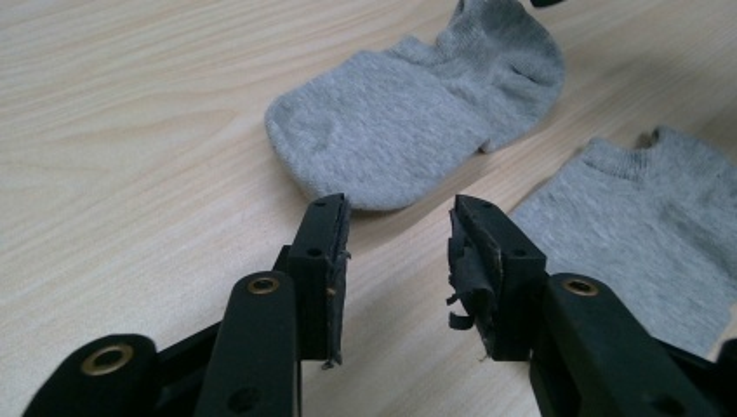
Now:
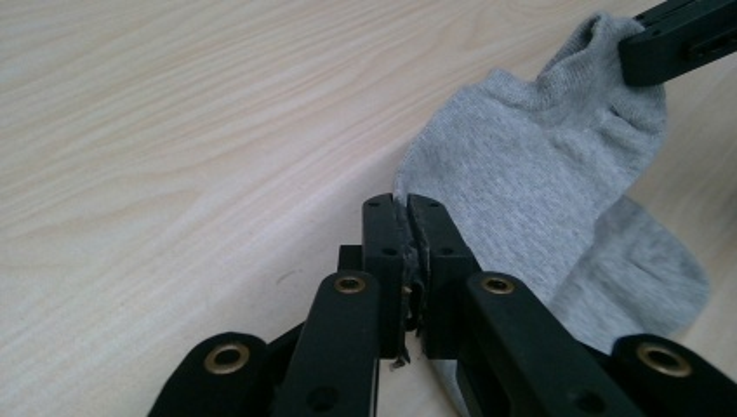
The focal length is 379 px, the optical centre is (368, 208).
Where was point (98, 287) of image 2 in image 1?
[131, 191]
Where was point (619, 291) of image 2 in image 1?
[699, 231]
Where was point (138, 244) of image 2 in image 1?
[174, 155]
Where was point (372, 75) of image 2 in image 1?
[418, 18]
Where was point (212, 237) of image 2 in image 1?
[251, 153]
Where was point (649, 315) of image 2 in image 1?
[735, 258]
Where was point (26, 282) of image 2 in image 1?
[61, 182]
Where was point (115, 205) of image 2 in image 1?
[152, 119]
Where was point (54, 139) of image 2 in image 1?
[96, 57]
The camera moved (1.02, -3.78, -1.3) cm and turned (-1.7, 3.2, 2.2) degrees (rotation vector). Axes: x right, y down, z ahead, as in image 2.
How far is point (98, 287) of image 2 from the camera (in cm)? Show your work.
Match in image 1: (131, 191)
Lens distortion: small
With the camera's turn undone = (131, 191) rotated by (1.7, -3.2, -2.2) degrees = (99, 189)
Parallax in y = 189 − 287 = -98 px
Pixels from centre = 189 − 208 = -19 px
Depth = (focal length × move down − pixels from centre × move ahead) ÷ parallax = (379 × (-3.78) − (-19) × (-1.3)) ÷ (-98) = (-1432.62 − 24.7) ÷ (-98) = -1457.32 ÷ (-98) = 14.9 cm
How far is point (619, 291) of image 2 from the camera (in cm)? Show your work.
Match in image 1: (699, 231)
Lens distortion: small
With the camera's turn undone = (699, 231) rotated by (1.7, -3.2, -2.2) degrees = (664, 207)
Parallax in y = 207 − 291 = -84 px
Pixels from centre = 207 − 208 = -1 px
Depth = (focal length × move down − pixels from centre × move ahead) ÷ parallax = (379 × (-3.78) − (-1) × (-1.3)) ÷ (-84) = (-1432.62 − 1.3) ÷ (-84) = -1433.92 ÷ (-84) = 17.1 cm
